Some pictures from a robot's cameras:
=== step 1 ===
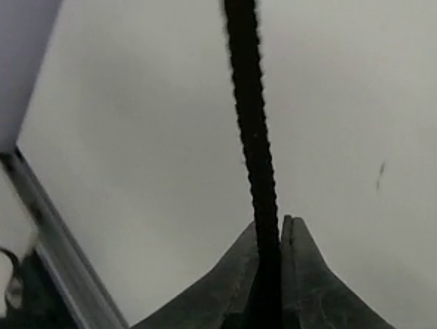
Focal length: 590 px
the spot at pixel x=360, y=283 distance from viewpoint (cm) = 25.6
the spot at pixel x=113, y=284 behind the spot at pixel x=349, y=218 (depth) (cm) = 17.1
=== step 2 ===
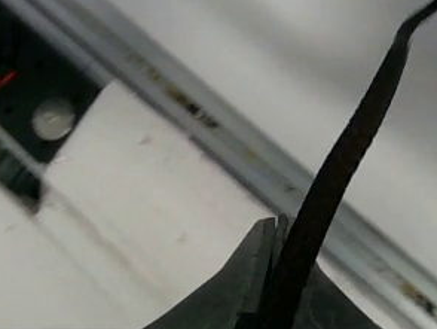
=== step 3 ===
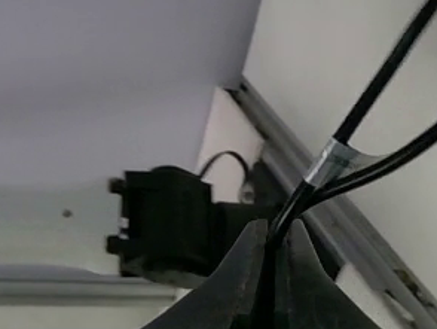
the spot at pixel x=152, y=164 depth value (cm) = 77.7
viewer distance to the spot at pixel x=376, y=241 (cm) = 38.2
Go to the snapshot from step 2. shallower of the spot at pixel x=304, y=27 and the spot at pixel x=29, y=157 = spot at pixel x=304, y=27
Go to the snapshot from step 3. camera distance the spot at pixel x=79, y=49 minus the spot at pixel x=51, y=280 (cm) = -18.7
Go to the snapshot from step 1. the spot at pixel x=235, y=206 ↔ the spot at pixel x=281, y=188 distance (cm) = 3.9
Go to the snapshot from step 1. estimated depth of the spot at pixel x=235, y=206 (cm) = 33.4
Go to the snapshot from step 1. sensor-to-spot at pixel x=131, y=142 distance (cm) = 43.9
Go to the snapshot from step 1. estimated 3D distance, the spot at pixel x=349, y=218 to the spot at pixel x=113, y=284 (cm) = 22.6
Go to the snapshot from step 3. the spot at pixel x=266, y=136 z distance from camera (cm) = 58.6
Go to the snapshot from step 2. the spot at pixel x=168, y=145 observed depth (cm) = 39.6
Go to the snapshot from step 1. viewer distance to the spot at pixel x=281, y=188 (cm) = 30.4
